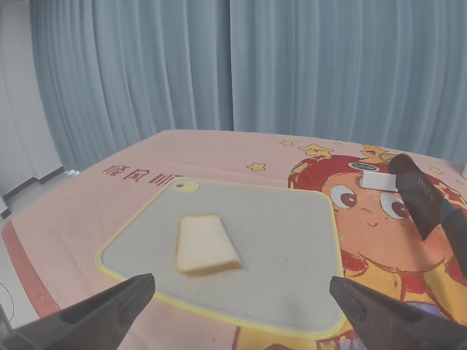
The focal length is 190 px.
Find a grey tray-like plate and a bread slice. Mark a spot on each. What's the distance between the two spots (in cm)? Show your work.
Grey tray-like plate: pixel (281, 231), depth ≈ 20.4 cm
Bread slice: pixel (206, 250), depth ≈ 17.2 cm
Offset in the image plane ≈ 7.8 cm
Depth offset = 20.4 - 17.2 = 3.2 cm
Straight-line distance = sqrt(offset in the image plane^2 + depth offset^2) = sqrt(7.8^2 + 3.2^2) = 8.4 cm
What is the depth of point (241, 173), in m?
0.332
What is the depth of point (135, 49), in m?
1.027
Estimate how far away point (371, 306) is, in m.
0.060
